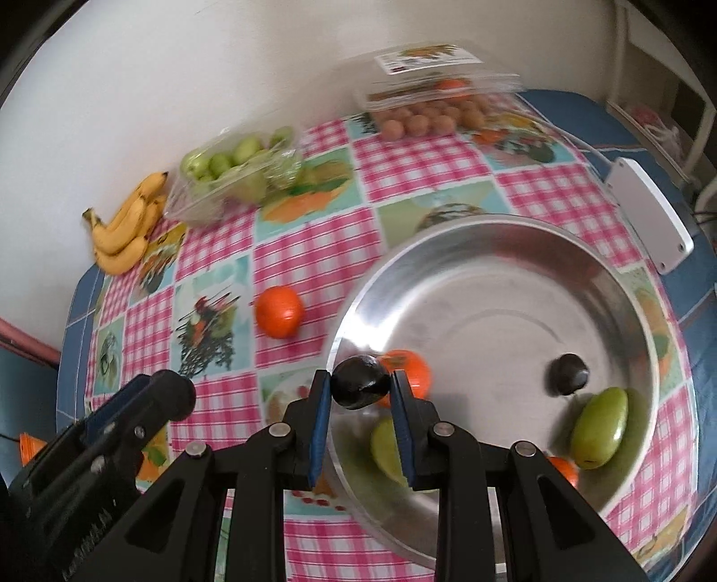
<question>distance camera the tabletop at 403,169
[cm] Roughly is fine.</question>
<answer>Approximately 24 cm.</answer>
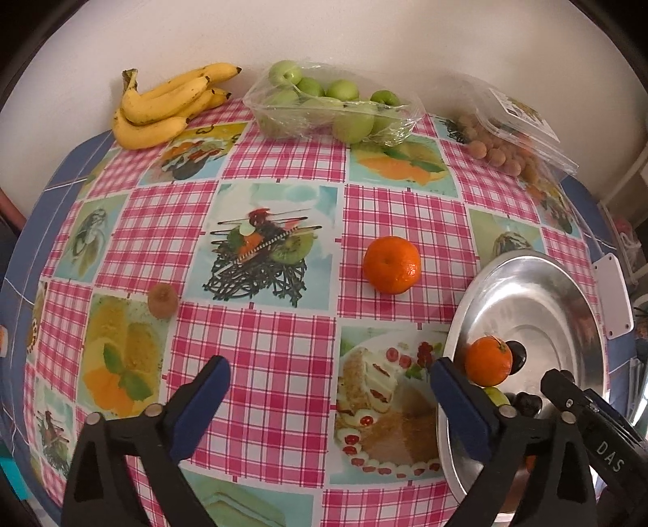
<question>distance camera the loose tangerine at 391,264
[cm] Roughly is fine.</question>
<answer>Approximately 15 cm.</answer>
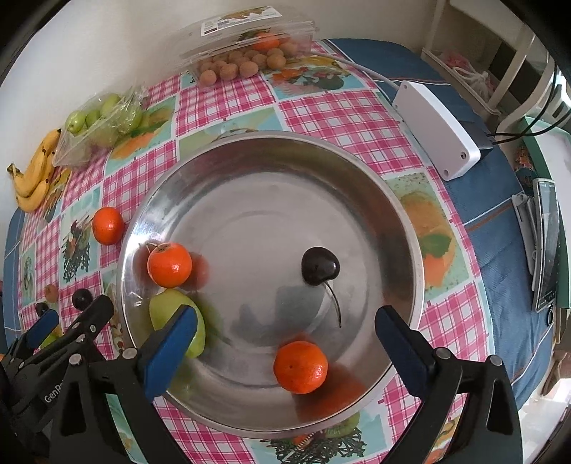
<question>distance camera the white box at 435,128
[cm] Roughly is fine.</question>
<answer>Approximately 16 cm.</answer>
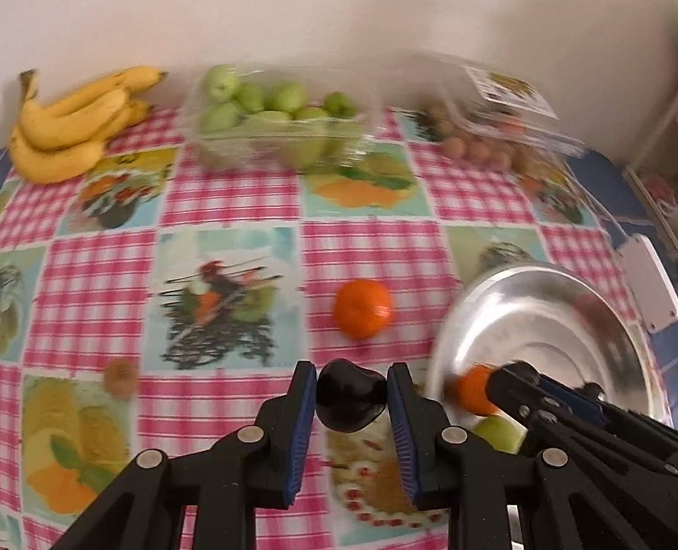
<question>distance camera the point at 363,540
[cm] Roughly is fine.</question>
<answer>Approximately 16 cm.</answer>
